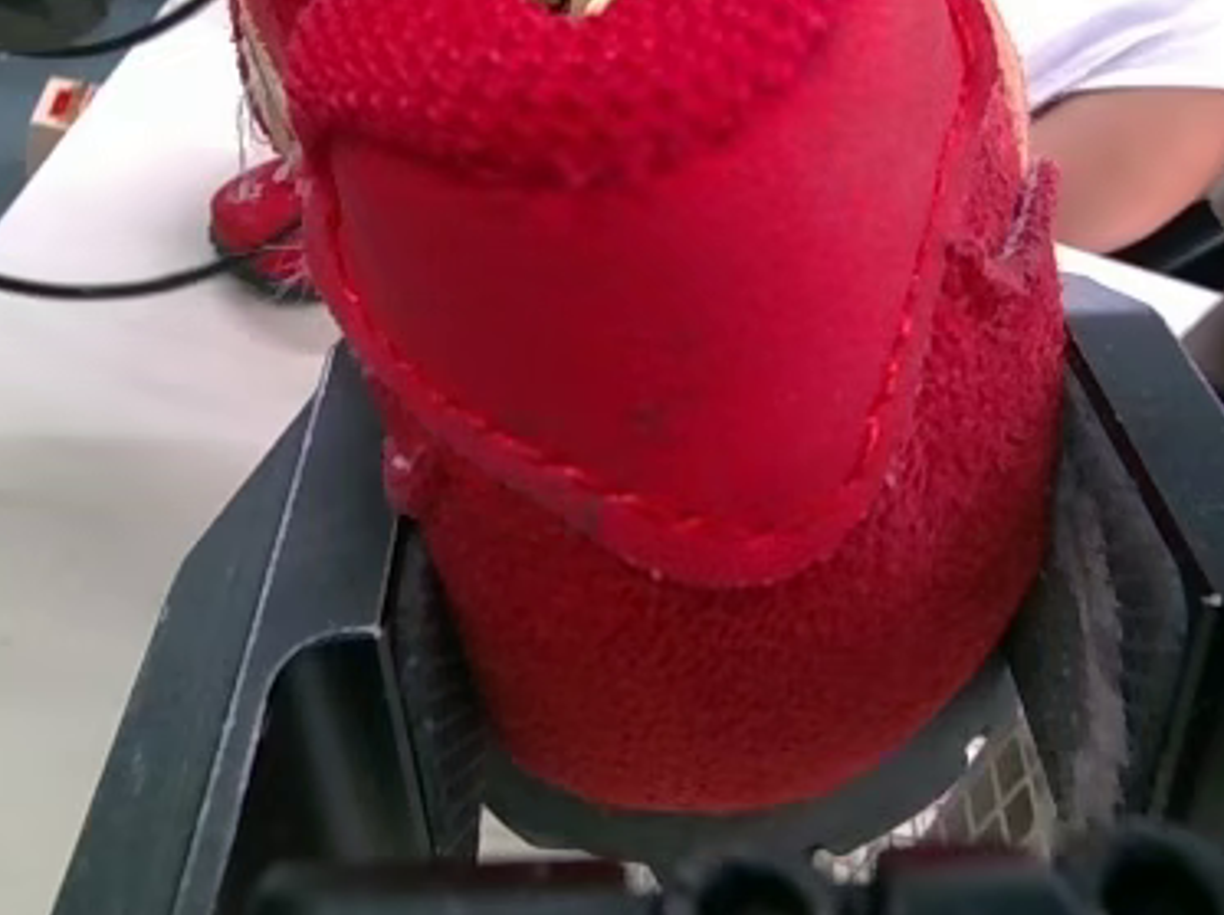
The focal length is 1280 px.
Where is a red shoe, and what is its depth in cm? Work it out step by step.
Location: (257, 211)
Edges: (249, 171), (266, 294)
Span in the image = sqrt((266 - 249)^2 + (294 - 171)^2) = 124 px
Physical span: about 5.2 cm
Distance = focal length * physical span / span in the image = 1280 * 5.2 / 124 = 53.7 cm
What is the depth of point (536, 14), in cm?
5.7
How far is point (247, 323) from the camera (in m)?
0.510
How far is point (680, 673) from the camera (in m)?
0.069
